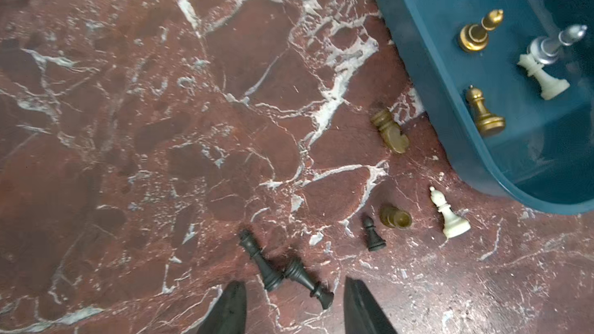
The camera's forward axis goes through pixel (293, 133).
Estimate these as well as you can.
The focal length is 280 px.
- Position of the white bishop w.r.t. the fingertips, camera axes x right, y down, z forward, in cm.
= (12.5, 0.9, 12.6)
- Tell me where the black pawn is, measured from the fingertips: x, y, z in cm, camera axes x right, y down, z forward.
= (6.2, 2.4, 12.7)
